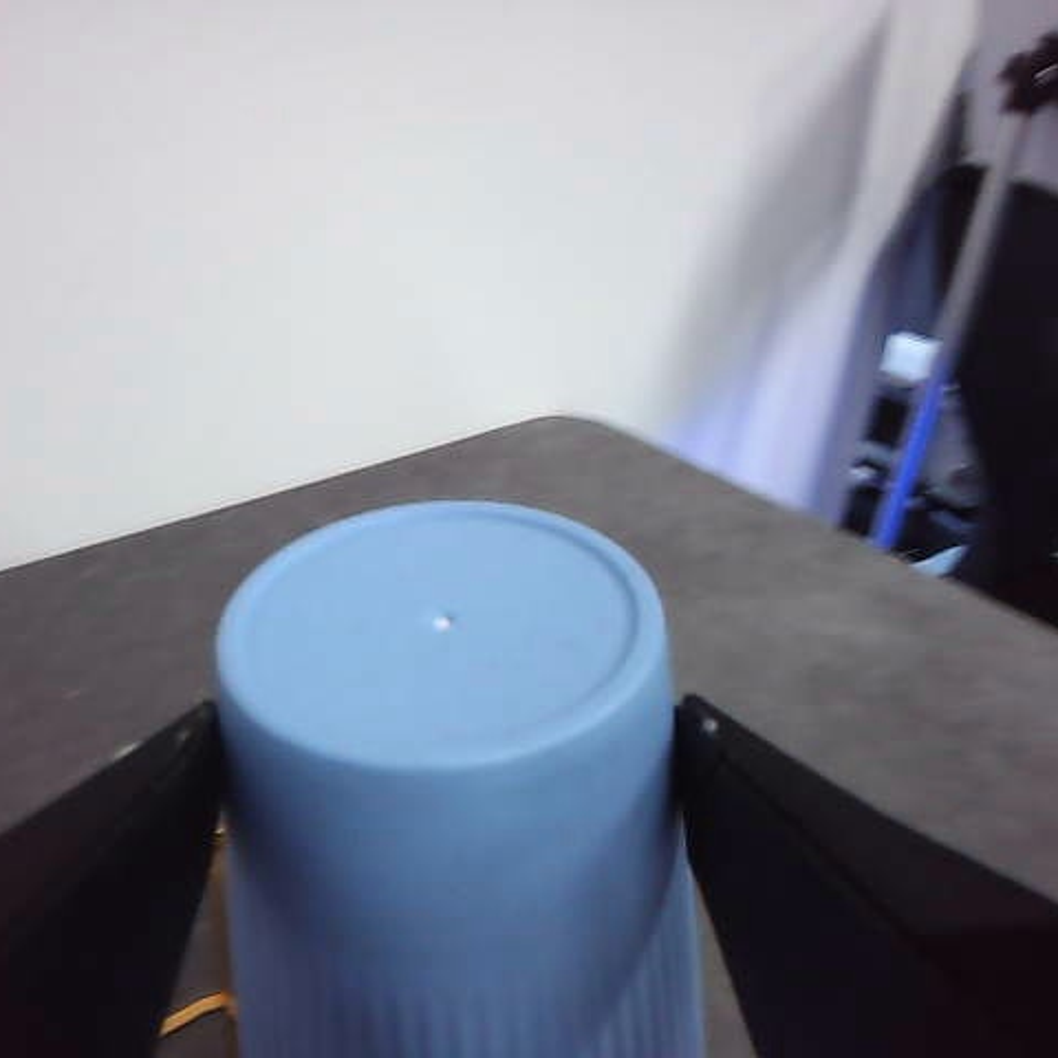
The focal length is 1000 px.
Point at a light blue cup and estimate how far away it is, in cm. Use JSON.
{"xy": [459, 860], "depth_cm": 10.5}
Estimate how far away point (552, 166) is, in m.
0.812
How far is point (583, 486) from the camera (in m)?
0.843
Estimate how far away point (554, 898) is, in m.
0.109
